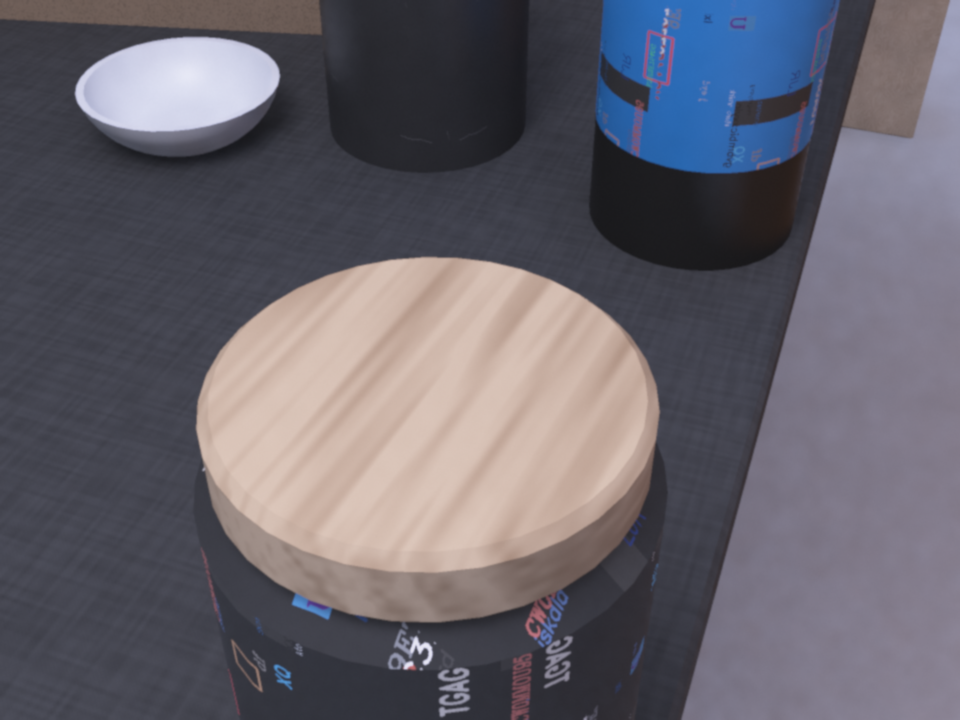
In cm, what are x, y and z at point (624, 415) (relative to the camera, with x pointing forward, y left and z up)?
(18.5, -2.2, -0.9)

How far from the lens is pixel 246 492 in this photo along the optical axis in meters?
0.17

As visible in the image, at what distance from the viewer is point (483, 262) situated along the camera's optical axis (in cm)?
21.5

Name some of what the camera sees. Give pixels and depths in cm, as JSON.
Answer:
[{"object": "bowl", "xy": [179, 94], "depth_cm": 50.7}]

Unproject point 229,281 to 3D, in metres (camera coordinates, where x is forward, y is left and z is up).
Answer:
(0.415, 0.087, 0.027)

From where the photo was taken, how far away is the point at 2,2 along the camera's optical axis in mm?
571

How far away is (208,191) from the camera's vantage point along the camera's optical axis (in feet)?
1.50

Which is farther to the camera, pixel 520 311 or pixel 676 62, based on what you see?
pixel 676 62

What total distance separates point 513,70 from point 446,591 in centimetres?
33.0

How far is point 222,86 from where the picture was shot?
1.663 ft

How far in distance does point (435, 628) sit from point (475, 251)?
267 mm

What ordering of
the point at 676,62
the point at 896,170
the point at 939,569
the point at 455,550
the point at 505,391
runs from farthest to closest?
1. the point at 896,170
2. the point at 939,569
3. the point at 676,62
4. the point at 505,391
5. the point at 455,550

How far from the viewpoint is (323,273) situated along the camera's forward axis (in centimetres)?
41.8

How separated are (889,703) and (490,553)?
999 millimetres

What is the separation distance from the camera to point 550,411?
0.18 m

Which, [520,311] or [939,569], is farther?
[939,569]

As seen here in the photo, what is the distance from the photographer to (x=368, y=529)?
0.547ft
